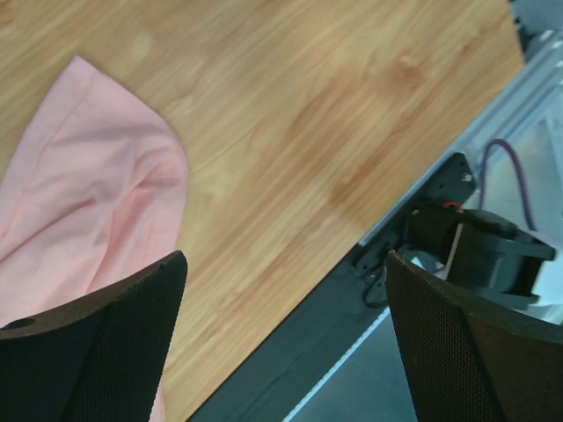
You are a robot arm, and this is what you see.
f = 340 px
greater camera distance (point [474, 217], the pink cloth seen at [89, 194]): point [474, 217]
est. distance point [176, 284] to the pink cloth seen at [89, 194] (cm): 18.3
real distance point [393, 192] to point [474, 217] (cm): 9.7
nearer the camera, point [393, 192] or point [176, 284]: point [176, 284]
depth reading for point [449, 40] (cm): 37.2
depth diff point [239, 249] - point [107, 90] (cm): 9.2
